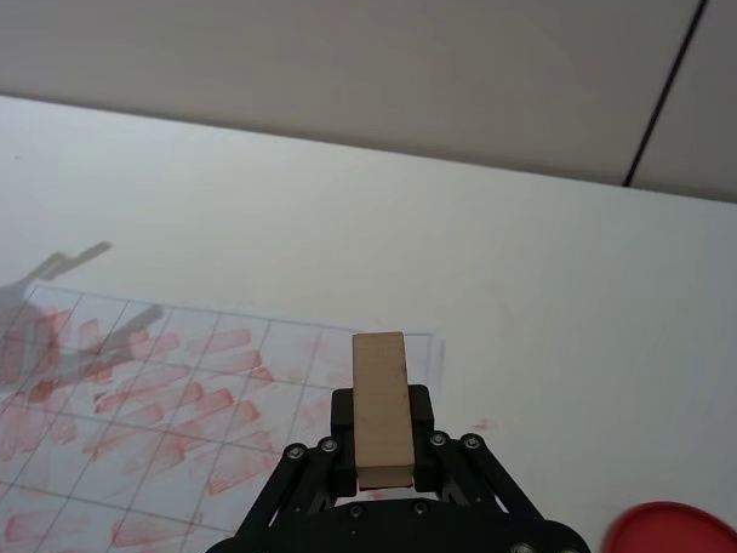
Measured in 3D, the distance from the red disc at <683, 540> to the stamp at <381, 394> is 0.168 meters.
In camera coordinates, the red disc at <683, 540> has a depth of 0.212 meters.
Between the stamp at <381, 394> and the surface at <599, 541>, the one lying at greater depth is the surface at <599, 541>.
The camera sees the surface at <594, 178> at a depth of 0.349 meters.
